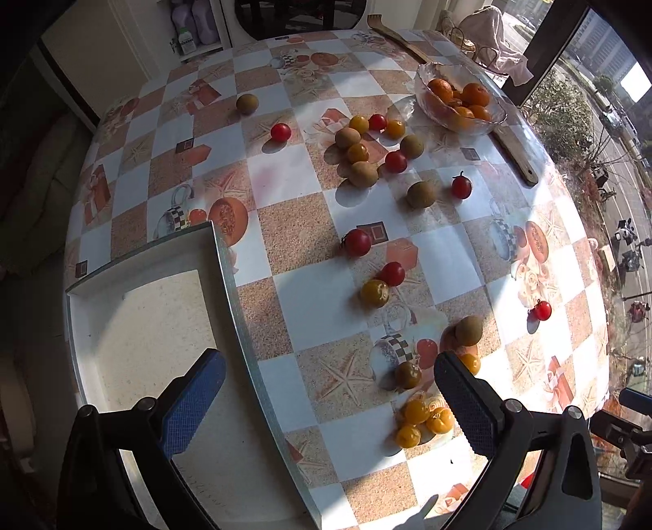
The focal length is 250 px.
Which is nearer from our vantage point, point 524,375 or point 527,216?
point 524,375

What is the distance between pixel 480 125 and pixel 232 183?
28.3 cm

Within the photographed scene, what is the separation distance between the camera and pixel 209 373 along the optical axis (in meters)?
0.09

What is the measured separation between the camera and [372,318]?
0.20 meters

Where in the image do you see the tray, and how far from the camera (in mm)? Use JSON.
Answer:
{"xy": [155, 326], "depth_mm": 193}

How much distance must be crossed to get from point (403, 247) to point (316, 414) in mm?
163

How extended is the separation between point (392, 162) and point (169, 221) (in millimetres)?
232

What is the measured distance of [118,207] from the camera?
22.2 centimetres

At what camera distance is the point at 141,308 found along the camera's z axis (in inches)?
7.73

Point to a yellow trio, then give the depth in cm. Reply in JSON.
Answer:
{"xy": [424, 420], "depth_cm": 17.3}

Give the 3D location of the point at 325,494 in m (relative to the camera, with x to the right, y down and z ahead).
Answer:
(-0.003, 0.200, 0.170)

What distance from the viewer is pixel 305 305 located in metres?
0.21

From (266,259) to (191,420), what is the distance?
156mm

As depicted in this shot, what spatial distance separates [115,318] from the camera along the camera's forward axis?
19.2cm

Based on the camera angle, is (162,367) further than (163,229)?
No

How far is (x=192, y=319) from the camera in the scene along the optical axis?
0.20 meters

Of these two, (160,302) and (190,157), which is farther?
(190,157)

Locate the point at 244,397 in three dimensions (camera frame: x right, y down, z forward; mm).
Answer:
(-70, 99, 186)

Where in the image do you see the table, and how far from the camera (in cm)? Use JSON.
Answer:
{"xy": [285, 228], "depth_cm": 21.8}

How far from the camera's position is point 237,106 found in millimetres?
235
